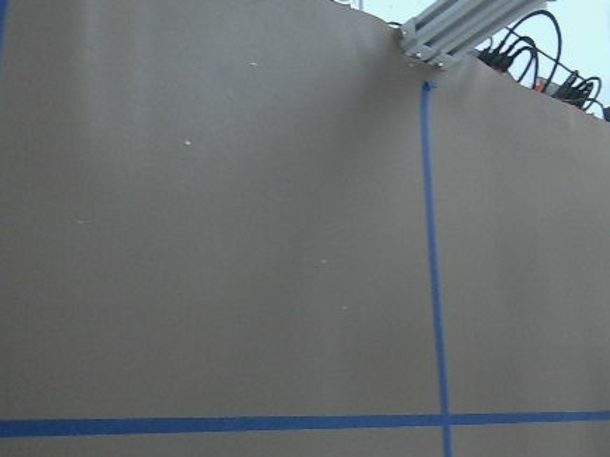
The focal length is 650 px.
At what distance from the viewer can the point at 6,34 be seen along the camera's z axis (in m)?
0.46

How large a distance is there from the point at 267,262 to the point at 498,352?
0.903ft

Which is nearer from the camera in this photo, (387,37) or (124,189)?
(124,189)

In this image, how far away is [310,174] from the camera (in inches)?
22.59

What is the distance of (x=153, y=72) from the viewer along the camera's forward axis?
0.52m

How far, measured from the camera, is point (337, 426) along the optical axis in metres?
0.52

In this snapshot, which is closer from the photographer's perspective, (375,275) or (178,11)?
(178,11)

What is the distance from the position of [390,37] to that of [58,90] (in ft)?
1.14

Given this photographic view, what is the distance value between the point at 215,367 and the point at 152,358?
4.7 cm

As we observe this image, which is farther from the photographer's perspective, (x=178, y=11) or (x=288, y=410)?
(x=178, y=11)

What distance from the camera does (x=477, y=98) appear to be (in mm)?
737

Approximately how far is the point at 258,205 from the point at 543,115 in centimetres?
44.8

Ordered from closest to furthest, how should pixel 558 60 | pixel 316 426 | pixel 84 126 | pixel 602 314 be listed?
1. pixel 84 126
2. pixel 316 426
3. pixel 602 314
4. pixel 558 60

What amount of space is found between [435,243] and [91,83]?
1.119 ft

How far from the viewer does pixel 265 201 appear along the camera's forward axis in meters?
0.54

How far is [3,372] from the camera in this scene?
0.40 metres

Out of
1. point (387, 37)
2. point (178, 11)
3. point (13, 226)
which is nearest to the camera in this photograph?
point (13, 226)

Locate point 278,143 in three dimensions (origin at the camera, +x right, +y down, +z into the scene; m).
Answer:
(-0.022, -0.072, 0.564)

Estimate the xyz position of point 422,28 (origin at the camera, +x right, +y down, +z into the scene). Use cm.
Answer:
(12.0, -20.3, 66.5)

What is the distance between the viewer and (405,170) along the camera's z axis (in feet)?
2.11

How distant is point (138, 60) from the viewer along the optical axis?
20.17 inches

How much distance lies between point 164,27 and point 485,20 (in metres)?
0.30

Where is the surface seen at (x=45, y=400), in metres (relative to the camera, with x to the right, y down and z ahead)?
(-0.160, 0.106, 0.408)
